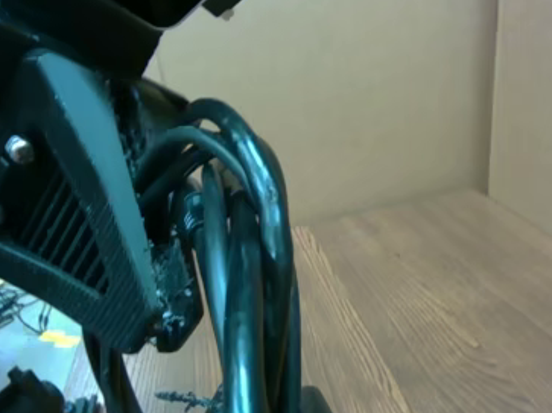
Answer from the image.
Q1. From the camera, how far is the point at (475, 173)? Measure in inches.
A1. Around 41.9in

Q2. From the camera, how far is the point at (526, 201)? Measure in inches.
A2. Around 35.3in

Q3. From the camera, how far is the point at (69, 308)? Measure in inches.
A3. Around 4.9in

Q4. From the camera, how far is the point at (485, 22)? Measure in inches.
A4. Around 37.6in

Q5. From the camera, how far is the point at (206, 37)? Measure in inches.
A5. Around 36.0in

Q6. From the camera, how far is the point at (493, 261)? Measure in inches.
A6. Around 31.0in

